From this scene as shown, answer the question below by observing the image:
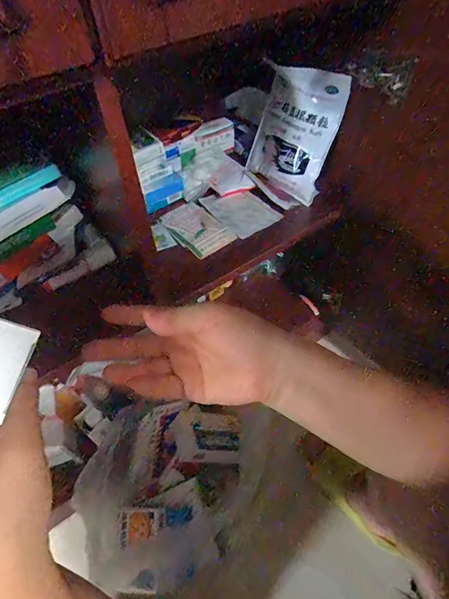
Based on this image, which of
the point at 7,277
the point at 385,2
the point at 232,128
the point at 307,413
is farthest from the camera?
the point at 232,128

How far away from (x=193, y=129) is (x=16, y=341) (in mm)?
676

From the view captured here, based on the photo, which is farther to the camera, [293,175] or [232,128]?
[232,128]

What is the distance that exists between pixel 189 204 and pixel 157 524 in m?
0.58

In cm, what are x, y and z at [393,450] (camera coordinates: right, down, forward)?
(13.6, 12.2, 29.4)

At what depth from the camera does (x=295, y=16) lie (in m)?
0.53

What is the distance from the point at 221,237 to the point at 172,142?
9.87 inches

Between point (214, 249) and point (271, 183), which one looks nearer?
point (214, 249)

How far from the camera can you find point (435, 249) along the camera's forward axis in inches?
19.98

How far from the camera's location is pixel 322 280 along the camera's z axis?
63.2 centimetres

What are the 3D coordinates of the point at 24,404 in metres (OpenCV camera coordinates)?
(-0.109, 0.057, 0.199)

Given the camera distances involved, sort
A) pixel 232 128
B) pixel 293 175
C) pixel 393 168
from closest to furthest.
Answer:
pixel 393 168
pixel 293 175
pixel 232 128

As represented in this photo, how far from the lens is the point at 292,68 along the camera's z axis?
0.62 m

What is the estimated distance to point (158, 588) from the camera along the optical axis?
593 mm

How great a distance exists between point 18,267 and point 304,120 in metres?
0.53

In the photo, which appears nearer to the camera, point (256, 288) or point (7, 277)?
point (7, 277)

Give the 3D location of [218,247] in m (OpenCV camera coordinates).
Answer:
(-0.010, -0.087, 0.615)

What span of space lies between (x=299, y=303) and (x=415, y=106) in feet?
1.08

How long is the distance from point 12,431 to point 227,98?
767mm

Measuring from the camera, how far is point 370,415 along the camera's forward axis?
291 millimetres

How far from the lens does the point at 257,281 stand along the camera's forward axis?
2.059 feet

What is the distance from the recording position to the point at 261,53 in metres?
0.62

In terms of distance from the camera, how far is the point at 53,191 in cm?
54.7
